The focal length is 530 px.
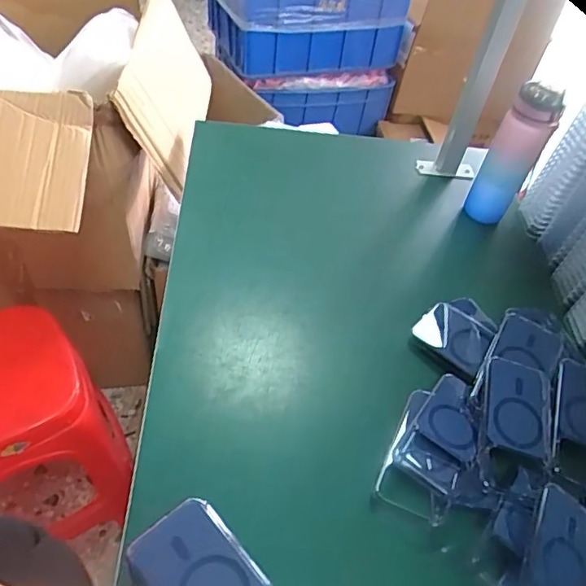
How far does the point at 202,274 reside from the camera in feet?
2.645

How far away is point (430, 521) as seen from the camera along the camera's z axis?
508 millimetres

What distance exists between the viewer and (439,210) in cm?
90.2

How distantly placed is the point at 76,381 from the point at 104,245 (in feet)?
0.806

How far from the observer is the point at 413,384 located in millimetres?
631

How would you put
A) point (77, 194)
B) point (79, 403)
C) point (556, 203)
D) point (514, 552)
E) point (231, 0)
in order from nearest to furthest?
1. point (514, 552)
2. point (77, 194)
3. point (556, 203)
4. point (79, 403)
5. point (231, 0)

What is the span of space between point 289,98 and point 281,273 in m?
1.271

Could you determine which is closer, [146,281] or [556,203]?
[556,203]

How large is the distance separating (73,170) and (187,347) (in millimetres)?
296

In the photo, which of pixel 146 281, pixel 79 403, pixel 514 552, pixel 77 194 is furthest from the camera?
pixel 146 281

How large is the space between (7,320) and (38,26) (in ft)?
1.969

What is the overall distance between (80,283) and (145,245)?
0.476 feet

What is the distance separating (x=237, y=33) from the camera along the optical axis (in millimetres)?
1691

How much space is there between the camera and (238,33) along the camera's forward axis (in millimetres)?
1691

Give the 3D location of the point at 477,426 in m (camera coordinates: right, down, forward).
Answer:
(0.198, 0.144, 0.567)

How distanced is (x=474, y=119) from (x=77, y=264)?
760mm

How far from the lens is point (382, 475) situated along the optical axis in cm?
54.0

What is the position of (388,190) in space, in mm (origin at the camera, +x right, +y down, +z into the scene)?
(164, -177, 909)

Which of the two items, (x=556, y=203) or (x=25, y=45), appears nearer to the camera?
(x=556, y=203)

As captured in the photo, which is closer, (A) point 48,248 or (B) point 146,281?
(A) point 48,248

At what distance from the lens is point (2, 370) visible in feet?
2.979

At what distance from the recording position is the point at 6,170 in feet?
2.238

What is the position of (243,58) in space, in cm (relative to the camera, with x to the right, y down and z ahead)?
(-16.6, -79.0, 177.8)
